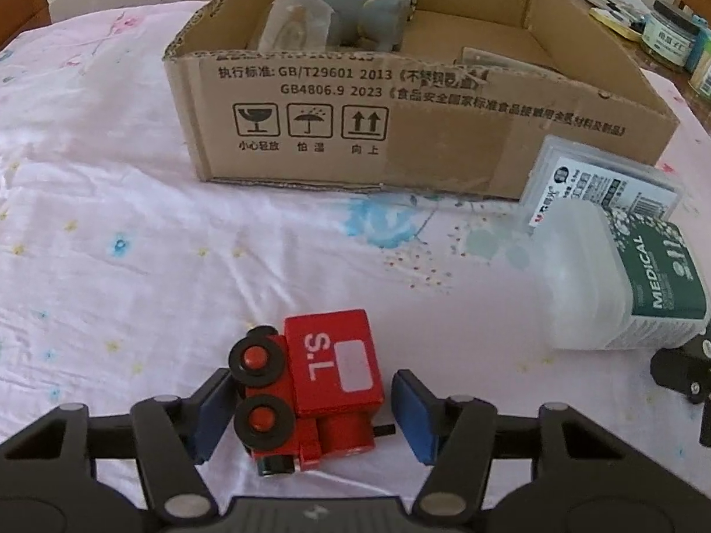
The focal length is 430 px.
Which is closer to where the photo was taken from, the grey elephant toy or the red toy train?
red toy train
Depth of the cardboard box from the viewer? (Unit: cm)
17.6
Across, is the red toy train bigger than 11 cm? Write 1 for yes and 0 for no.
0
